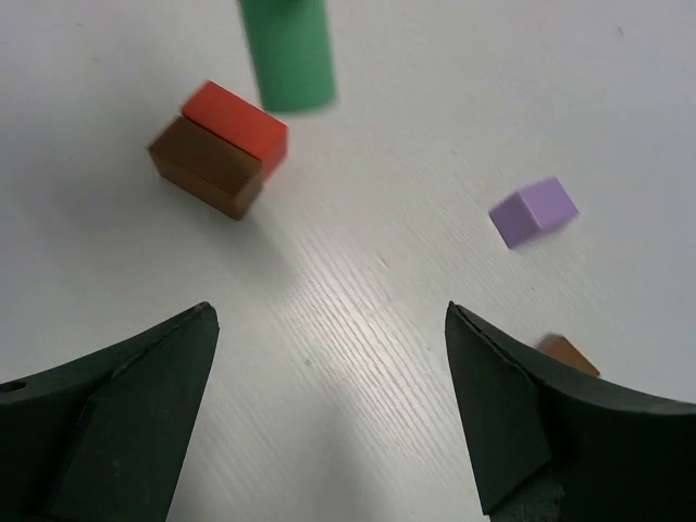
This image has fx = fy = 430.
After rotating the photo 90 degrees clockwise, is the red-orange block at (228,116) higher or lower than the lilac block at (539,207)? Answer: higher
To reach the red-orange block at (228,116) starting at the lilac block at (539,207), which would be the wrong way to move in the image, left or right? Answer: right
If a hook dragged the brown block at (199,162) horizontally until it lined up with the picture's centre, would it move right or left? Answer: right
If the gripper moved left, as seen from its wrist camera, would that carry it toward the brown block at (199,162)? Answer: yes
